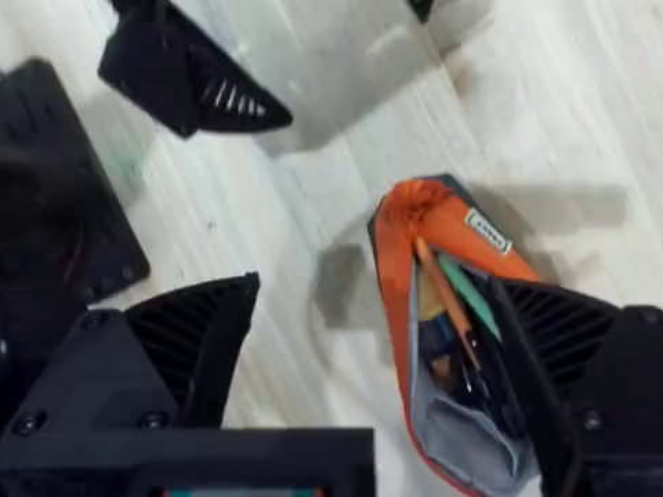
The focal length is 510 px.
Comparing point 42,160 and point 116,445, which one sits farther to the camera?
point 42,160

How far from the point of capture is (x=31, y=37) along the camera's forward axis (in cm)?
43.9

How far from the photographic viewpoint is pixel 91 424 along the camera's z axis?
0.114 metres

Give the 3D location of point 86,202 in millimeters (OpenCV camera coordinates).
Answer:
(-199, -38, 428)

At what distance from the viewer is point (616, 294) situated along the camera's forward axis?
0.362 metres

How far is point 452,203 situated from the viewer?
13.28 inches

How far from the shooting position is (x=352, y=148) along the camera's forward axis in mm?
392

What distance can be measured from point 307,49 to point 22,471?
350 mm

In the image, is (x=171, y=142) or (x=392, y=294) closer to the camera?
(x=392, y=294)

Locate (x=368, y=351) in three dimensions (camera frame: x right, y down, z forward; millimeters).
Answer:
(30, 84, 410)

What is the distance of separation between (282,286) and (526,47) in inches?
10.29

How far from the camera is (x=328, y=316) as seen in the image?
414 millimetres

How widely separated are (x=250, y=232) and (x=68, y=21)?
0.231 meters

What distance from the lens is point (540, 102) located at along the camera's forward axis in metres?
0.357

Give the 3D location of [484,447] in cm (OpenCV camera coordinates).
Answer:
(10.6, 13.8, 34.4)

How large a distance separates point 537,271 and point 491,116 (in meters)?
0.122

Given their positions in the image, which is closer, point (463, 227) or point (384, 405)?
point (463, 227)

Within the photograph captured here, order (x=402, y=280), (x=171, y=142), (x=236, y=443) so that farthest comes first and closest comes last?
(x=171, y=142)
(x=402, y=280)
(x=236, y=443)

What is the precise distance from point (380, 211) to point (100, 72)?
0.609ft

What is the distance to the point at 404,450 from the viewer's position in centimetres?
41.3

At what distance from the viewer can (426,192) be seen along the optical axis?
0.328 metres

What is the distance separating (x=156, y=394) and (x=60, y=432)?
0.020m

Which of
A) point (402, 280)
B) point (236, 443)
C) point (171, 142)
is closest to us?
point (236, 443)
